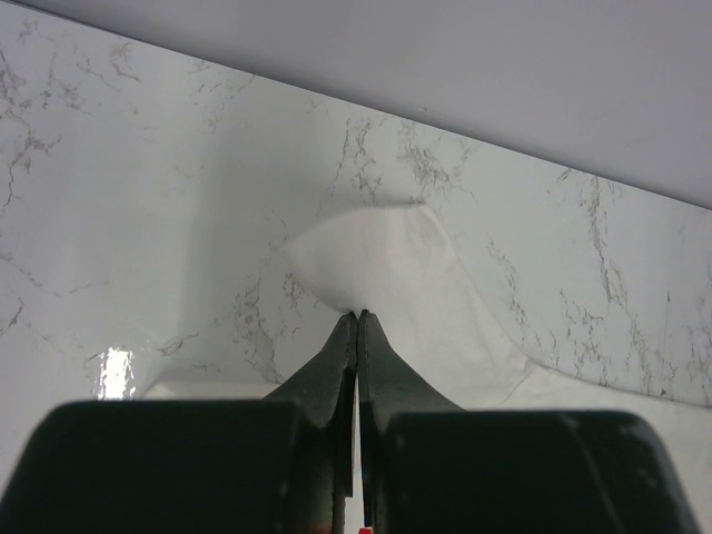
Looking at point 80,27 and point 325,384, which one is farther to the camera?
point 80,27

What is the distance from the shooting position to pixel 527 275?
1.073 feet

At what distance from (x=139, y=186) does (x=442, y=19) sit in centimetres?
17.1

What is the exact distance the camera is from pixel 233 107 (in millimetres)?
246

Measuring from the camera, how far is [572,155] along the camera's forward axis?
1.092 feet

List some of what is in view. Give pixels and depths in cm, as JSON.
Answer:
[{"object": "white cloth", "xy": [384, 251], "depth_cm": 28.1}]

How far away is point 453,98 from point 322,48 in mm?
88

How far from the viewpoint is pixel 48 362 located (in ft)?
0.692

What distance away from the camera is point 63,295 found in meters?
0.214

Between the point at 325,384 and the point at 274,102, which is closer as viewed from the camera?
the point at 325,384

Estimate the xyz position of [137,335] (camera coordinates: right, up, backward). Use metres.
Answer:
(-0.117, -0.035, -0.226)

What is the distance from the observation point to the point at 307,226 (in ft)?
0.859

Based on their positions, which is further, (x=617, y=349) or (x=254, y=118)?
(x=617, y=349)

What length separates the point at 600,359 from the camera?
0.355 metres

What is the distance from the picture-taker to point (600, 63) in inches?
8.35

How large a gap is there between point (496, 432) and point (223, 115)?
250 mm

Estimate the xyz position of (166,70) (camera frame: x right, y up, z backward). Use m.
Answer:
(-0.106, 0.107, -0.233)
